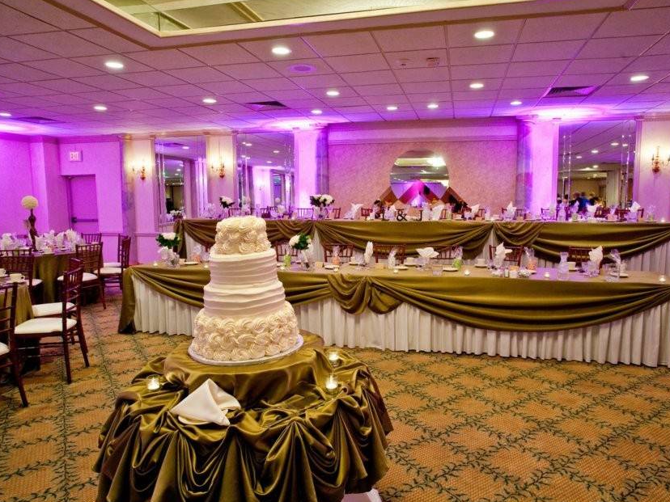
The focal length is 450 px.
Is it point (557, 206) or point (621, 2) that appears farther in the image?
point (557, 206)

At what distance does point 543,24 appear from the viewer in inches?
162

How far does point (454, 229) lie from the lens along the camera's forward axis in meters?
6.88

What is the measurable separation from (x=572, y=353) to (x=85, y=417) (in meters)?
4.41

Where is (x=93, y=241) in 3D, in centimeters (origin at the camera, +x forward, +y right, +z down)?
(925, -485, -19)

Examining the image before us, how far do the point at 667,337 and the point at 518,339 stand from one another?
4.46 feet

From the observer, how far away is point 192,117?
9.04 metres

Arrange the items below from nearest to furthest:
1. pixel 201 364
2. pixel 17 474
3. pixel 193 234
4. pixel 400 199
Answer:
pixel 201 364
pixel 17 474
pixel 193 234
pixel 400 199

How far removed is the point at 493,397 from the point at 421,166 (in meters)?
7.00

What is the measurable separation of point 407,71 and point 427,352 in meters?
3.50

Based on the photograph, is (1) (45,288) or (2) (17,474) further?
(1) (45,288)

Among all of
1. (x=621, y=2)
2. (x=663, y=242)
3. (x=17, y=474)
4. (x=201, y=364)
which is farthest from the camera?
(x=663, y=242)

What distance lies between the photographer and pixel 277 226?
25.7ft

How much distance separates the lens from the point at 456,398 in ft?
11.9

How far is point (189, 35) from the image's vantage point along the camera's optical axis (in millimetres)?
4610

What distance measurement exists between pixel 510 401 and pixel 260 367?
240cm

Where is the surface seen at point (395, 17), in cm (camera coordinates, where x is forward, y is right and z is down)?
(407, 55, -214)

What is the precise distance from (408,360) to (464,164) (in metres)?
6.28

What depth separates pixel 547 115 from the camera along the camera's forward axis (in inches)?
343

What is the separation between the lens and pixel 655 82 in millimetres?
6129

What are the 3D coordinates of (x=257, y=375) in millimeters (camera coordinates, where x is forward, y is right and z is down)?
(2045, -347, 564)

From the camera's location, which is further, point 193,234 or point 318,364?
point 193,234

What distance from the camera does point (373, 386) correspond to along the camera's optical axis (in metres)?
2.33
